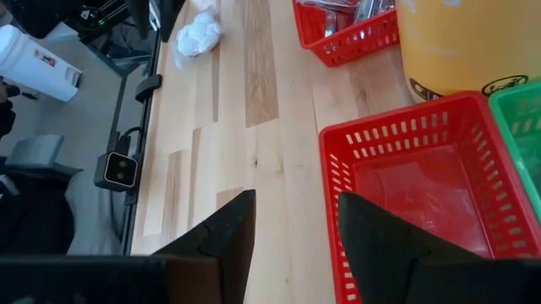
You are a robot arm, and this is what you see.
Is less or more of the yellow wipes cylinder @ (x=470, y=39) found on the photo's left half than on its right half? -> less
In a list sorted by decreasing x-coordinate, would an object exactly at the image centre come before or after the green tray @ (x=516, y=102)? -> after
